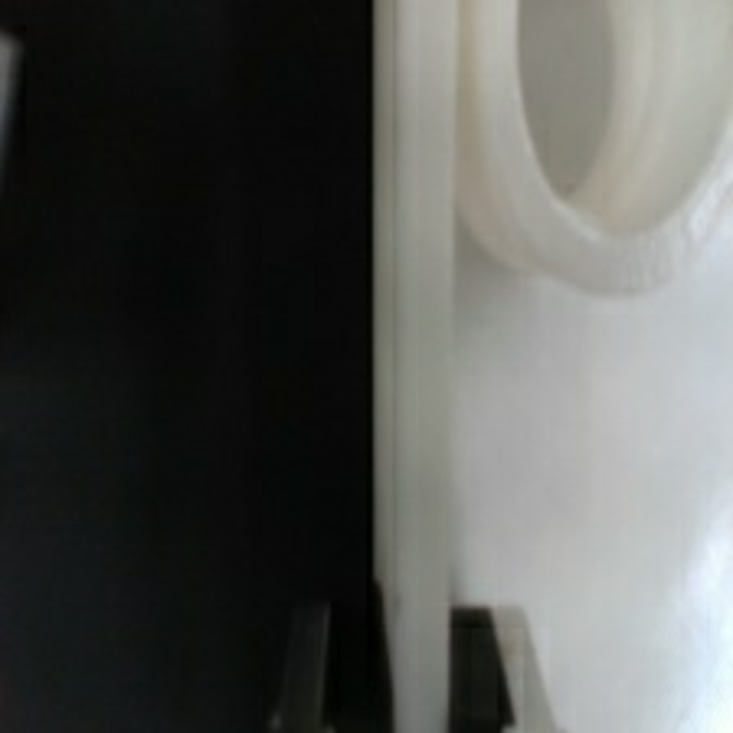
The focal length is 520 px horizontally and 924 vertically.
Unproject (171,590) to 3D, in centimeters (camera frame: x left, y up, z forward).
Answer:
(3.4, -2.2, 8.9)

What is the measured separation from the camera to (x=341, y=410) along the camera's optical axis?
0.095 meters

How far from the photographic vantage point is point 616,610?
108mm

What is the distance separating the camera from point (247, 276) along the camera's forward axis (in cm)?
8.6

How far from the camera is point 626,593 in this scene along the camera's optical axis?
0.108 metres

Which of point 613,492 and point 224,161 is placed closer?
point 224,161

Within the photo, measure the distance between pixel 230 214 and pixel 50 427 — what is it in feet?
0.117

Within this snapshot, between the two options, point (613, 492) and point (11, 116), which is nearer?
point (11, 116)

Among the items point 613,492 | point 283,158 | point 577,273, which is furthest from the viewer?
point 613,492

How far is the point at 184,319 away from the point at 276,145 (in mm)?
22

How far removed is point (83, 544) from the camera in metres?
0.087

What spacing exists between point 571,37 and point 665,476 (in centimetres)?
5.6

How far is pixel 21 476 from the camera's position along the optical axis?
85mm

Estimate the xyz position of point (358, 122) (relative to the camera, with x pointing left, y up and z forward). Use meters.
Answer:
(0.002, 0.023, 0.089)

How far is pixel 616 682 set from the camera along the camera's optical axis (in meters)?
0.109

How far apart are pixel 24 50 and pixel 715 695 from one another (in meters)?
0.142

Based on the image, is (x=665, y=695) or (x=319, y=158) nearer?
(x=319, y=158)

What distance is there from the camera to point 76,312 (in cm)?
8.4

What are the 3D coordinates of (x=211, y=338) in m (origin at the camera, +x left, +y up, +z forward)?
(0.027, 0.002, 0.086)

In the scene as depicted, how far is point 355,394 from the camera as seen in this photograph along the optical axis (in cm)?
9.7

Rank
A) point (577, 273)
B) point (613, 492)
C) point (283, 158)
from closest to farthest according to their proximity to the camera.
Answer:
1. point (577, 273)
2. point (283, 158)
3. point (613, 492)

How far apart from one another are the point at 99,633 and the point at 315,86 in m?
0.064

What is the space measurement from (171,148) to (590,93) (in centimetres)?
7.0
